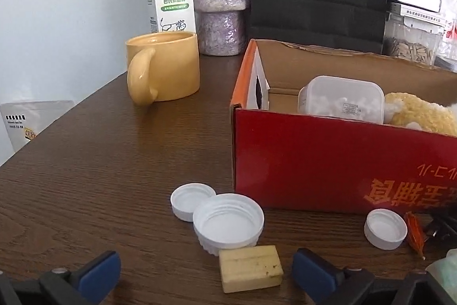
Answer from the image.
**Reading the objects left to right like words in a sentence, does the yellow mug come before or after the yellow block at [249, 267]?**
before

**If the yellow mug is towed to the right on screen, is it being pulled toward the yellow block at [249, 267]?**
yes

**A scanner reads this picture one horizontal line at a time, beginning with the top line. Which of the yellow mug or the yellow block at [249, 267] does it reach first?**
the yellow mug

**With a close-up lens at one fixed working distance, which of the yellow block at [249, 267] or the yellow mug would take less scanning to image completely?**
the yellow block

**Would the yellow mug overhang the gripper more than the yellow block at [249, 267] does?**
yes

